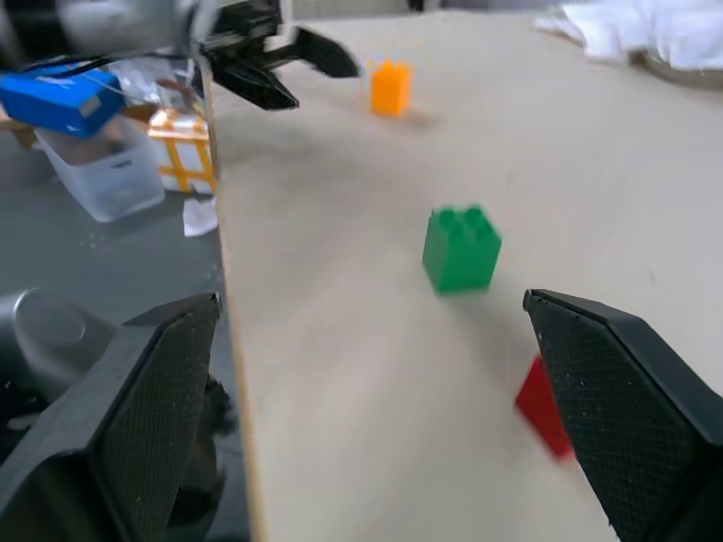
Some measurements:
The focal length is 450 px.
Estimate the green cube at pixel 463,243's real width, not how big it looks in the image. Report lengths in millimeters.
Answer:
The span of the green cube at pixel 463,243 from edge to edge is 44mm.
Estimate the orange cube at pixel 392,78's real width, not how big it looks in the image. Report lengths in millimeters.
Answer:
The span of the orange cube at pixel 392,78 from edge to edge is 38mm.
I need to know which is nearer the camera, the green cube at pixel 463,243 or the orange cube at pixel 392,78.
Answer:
The nearer to the camera, of the green cube at pixel 463,243 and the orange cube at pixel 392,78, is the green cube.
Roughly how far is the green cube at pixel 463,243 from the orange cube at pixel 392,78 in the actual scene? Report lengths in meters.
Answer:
The straight-line distance between the green cube at pixel 463,243 and the orange cube at pixel 392,78 is 0.244m.
